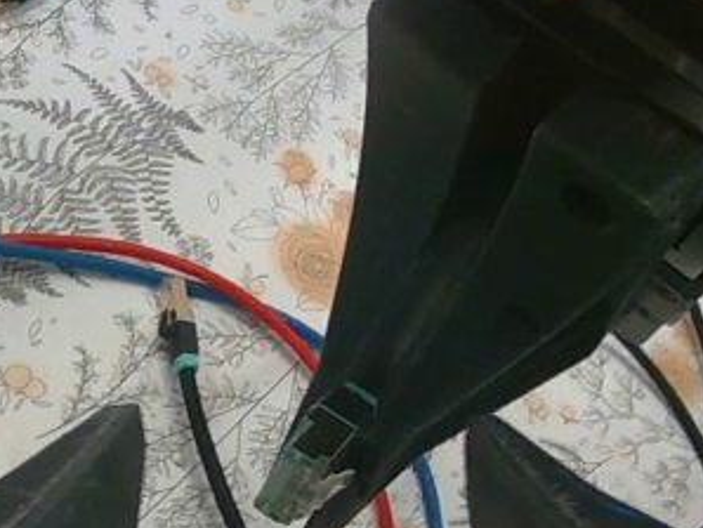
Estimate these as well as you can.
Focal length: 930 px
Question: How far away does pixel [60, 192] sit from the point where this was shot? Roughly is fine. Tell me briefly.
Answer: Looking through the camera, pixel [60, 192] is about 390 mm away.

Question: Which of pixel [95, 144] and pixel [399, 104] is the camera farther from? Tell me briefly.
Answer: From the camera's viewpoint, the farther of pixel [95, 144] and pixel [399, 104] is pixel [95, 144].

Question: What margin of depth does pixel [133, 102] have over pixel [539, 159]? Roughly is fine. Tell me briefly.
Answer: The extra depth of pixel [133, 102] over pixel [539, 159] is 309 mm.

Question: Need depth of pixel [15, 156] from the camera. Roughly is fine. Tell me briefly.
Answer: The estimated depth of pixel [15, 156] from the camera is 389 mm.

